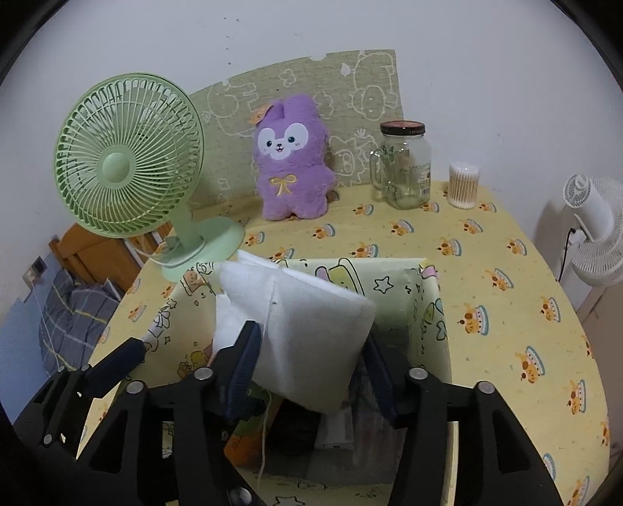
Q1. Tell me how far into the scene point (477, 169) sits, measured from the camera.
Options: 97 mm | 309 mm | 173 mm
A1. 309 mm

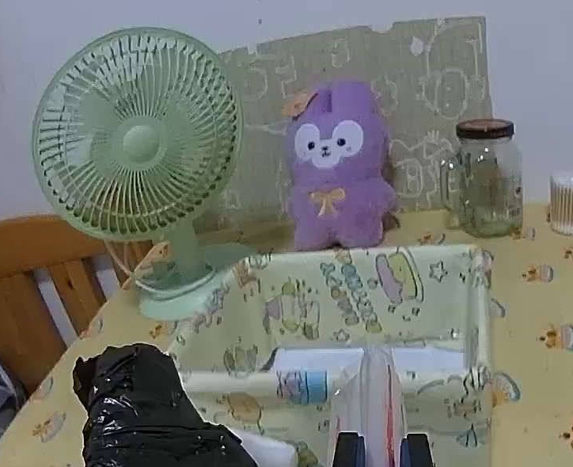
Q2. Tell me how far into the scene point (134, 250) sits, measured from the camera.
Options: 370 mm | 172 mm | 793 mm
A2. 793 mm

